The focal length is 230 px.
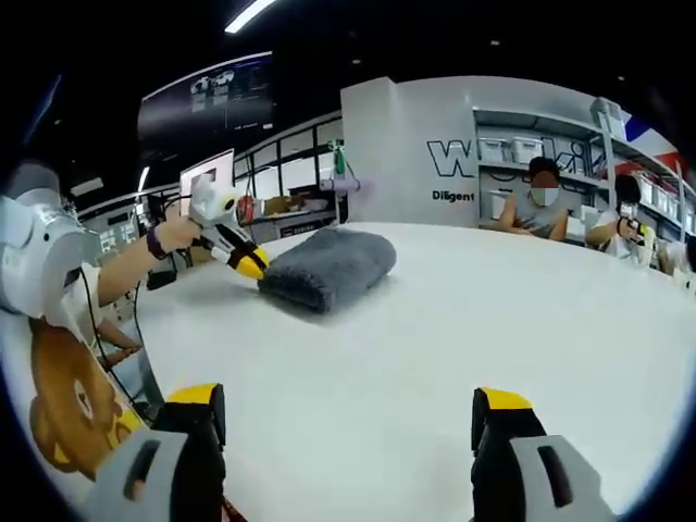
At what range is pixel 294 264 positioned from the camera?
330 millimetres

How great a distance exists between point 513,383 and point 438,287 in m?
0.228

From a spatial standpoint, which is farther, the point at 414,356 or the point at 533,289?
the point at 533,289

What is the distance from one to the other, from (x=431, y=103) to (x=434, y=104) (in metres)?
0.042

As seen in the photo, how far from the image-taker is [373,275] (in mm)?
366

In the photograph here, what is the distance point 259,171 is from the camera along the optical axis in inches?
176.73

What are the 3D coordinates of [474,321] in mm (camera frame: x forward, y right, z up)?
(258, 160, -53)

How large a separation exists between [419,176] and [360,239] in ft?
7.939

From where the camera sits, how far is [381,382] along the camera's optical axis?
7.36 inches

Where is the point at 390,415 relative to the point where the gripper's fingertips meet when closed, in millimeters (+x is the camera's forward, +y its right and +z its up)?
(23, 20, -49)

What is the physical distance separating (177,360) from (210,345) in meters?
0.051

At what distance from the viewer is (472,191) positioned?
214.8 cm

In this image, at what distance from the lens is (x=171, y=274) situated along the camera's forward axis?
0.521 meters

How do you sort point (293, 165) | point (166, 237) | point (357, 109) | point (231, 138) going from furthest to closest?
point (293, 165)
point (357, 109)
point (231, 138)
point (166, 237)

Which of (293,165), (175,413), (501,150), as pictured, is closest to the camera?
(175,413)

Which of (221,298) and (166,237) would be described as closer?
(166,237)

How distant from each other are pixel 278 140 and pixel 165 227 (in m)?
4.703

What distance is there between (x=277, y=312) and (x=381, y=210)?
2.619m

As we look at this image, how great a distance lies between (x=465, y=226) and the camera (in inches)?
90.58

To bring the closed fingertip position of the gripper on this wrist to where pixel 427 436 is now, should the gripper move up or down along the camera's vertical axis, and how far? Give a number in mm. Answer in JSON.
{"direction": "down", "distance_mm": 56}

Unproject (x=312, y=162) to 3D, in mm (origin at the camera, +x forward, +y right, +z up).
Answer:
(3706, -665, 2114)

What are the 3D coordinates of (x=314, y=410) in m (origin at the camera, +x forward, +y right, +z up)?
(0.161, -0.028, -0.105)

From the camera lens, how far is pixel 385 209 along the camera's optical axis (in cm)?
270.1

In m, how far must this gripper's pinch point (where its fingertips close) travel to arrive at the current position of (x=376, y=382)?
0.072

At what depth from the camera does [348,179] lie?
2457mm

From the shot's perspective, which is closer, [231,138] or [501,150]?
[231,138]

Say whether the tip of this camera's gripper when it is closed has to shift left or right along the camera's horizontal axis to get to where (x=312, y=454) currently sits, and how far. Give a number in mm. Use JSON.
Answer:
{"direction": "left", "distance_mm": 37}
